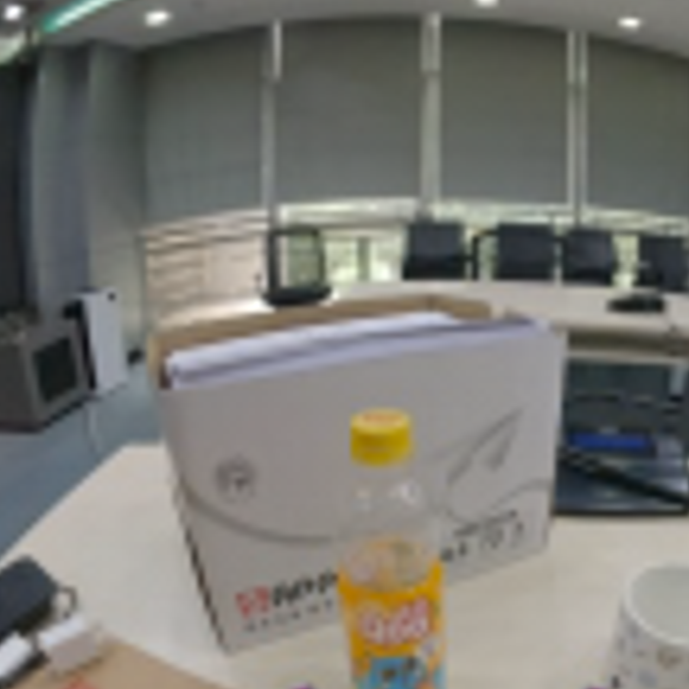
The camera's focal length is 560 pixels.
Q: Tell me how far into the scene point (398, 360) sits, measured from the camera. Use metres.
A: 0.384 m
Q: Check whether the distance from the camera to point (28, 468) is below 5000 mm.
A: yes
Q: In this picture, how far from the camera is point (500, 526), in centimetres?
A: 45.3 cm
